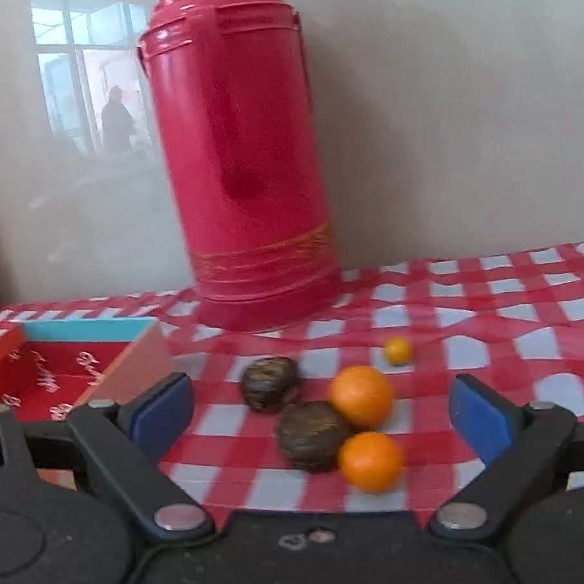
Q1. If you traced a finger across the picture starting from its right side, would it hit the red flask after the orange at pixel (361, 394)?
A1. Yes.

Q2. If a slot were cut just big enough for the red flask to pass through lying flat, could the orange at pixel (361, 394) also pass through it?
A2. Yes.

Q3. If the red flask were knocked directly away from the small dark brown fruit at pixel (311, 432), would it slide toward the left or right edge of the picture?
A3. Left.

Q4. Were the photo printed and hung upside down on a wall, which of the orange at pixel (361, 394) or the red flask would be seen nearer the ceiling?
A4. The orange.

Q5. Is it false that the red flask is bigger than the orange at pixel (361, 394) in real life?
A5. No.

